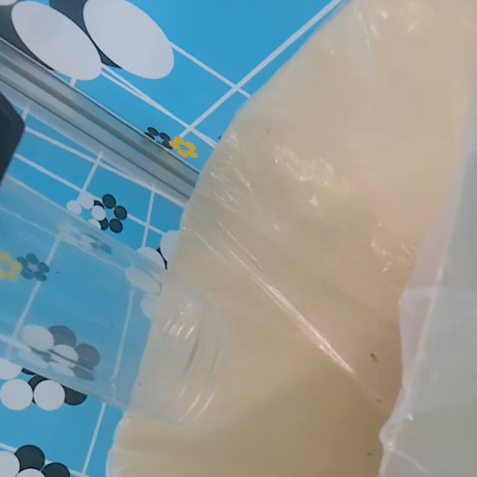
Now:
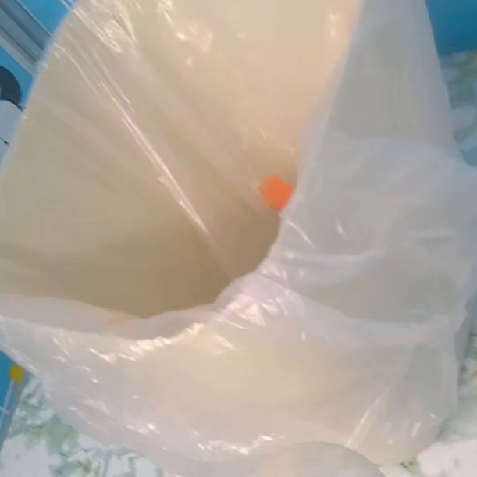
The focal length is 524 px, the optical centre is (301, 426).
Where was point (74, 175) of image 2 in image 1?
[210, 347]
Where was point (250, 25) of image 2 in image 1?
[368, 148]
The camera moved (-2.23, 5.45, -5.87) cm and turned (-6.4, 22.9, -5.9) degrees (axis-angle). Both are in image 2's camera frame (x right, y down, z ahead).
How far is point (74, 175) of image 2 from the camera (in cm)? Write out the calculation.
In image 1: (210, 347)
Lens distortion: small, but non-square pixels can throw off triangulation
Estimated depth: about 31.0 cm
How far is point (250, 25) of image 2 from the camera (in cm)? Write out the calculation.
In image 1: (368, 148)
Lens distortion: small, but non-square pixels can throw off triangulation
Estimated depth: about 28.6 cm
